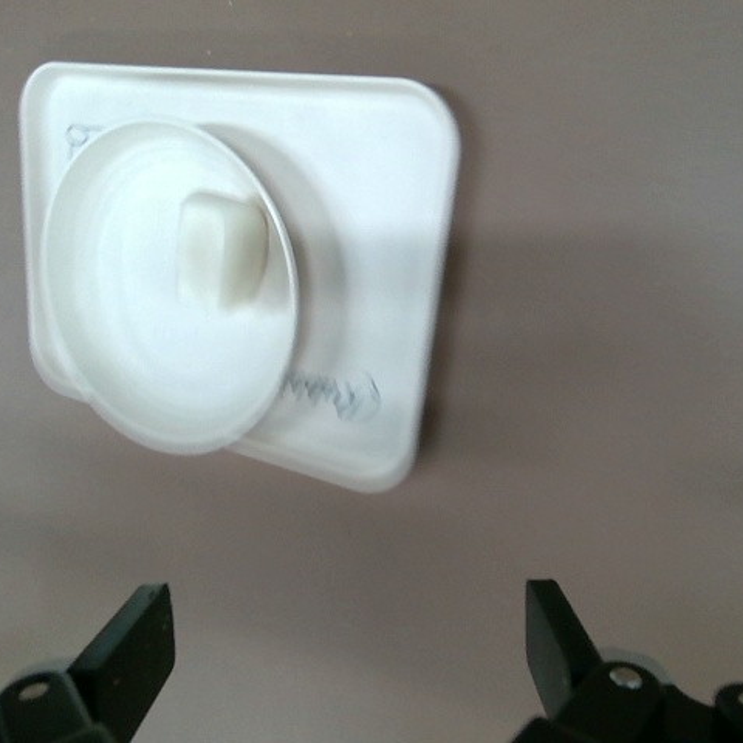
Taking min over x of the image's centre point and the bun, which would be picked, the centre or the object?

the object

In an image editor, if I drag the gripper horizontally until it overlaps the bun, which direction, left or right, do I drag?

left

